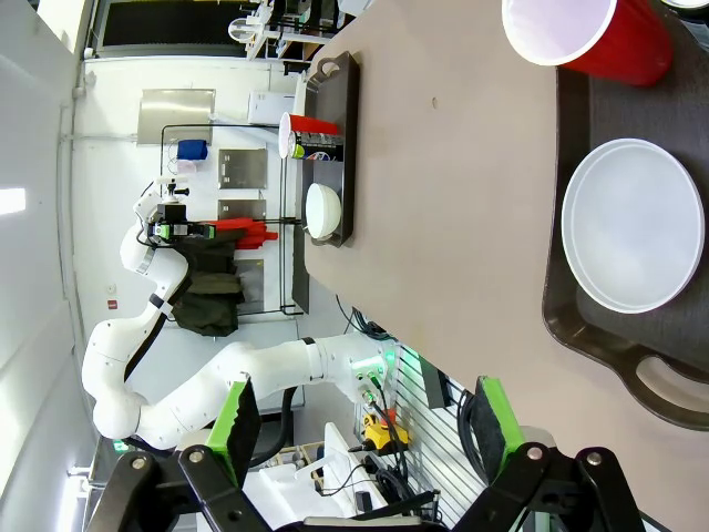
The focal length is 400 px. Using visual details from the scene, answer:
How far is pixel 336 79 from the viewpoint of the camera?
2.657 ft

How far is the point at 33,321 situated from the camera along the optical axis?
233.0 cm

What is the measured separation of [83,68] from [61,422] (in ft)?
10.386

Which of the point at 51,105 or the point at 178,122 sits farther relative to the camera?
the point at 178,122

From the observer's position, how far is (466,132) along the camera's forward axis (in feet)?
1.463

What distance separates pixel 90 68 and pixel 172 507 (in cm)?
409.1

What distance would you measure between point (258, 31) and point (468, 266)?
2727 millimetres

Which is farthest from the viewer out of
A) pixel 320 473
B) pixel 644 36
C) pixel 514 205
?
pixel 320 473

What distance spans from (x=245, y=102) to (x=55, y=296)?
247.3 centimetres

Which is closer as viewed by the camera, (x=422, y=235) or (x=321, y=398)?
(x=422, y=235)

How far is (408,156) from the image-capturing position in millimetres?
573

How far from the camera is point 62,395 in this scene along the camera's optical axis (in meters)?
2.727

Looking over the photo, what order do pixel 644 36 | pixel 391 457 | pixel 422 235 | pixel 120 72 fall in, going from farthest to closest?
pixel 120 72
pixel 391 457
pixel 422 235
pixel 644 36

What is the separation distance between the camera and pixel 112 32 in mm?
2818

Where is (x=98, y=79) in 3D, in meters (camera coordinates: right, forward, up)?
(-2.359, 2.836, 1.780)

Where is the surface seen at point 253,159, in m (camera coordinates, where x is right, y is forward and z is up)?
(-1.009, 3.762, 1.128)

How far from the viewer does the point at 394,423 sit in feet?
2.986

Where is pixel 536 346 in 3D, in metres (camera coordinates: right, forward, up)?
(0.180, 0.368, -0.072)

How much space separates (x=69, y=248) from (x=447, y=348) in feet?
11.900

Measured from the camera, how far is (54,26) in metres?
2.325

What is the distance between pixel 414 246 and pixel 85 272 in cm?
368.2

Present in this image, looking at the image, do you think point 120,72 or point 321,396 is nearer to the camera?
point 120,72

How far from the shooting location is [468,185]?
454mm
